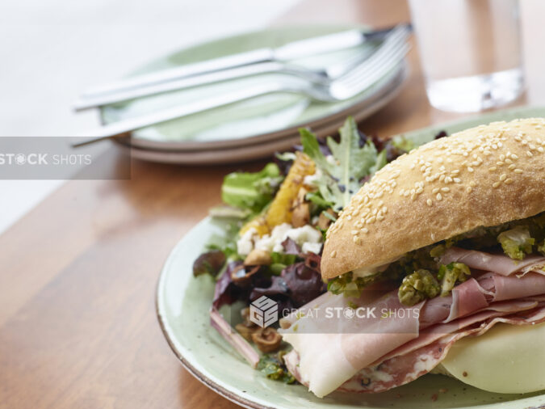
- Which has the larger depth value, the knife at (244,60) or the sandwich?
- the knife
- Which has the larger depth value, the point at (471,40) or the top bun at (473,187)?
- the point at (471,40)
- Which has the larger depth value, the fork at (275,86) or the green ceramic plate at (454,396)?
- the fork
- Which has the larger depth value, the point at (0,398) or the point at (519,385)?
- the point at (0,398)
